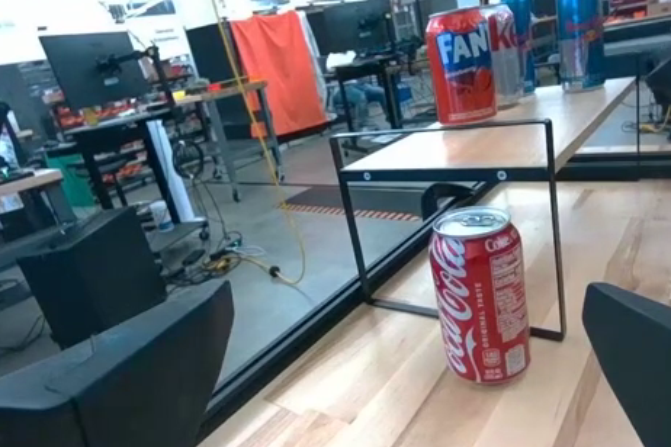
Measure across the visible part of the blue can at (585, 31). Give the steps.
True span ≈ 5.0 cm
Edges: (559, 33), (602, 31)
Span in pixels = √((602 − 559)² + (33 − 31)²) = 43 px
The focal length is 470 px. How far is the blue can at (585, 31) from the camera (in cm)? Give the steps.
Depth = focal length × true span / span in pixels = 470 × 5.0 / 43 = 54.7 cm
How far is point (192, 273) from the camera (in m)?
3.085
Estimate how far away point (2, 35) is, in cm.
386.3
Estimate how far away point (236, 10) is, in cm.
458.0
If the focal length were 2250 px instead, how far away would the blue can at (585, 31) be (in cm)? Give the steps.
Depth = focal length × true span / span in pixels = 2250 × 5.0 / 43 = 261.6 cm
